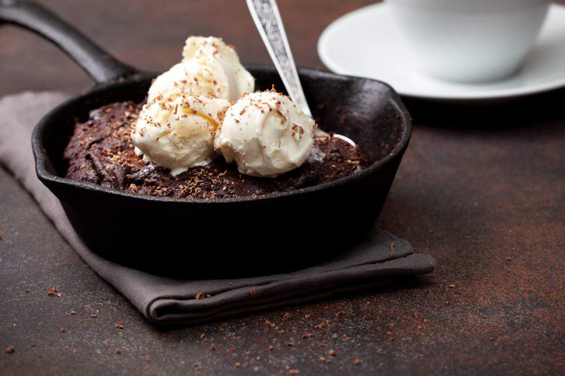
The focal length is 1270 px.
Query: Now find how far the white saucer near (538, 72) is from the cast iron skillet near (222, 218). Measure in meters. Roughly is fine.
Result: 0.26 m
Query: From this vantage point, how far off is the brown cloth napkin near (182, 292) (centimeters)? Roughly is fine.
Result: 49 cm
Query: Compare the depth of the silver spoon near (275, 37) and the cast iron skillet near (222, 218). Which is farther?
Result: the silver spoon
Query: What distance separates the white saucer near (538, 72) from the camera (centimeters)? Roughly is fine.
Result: 67 cm
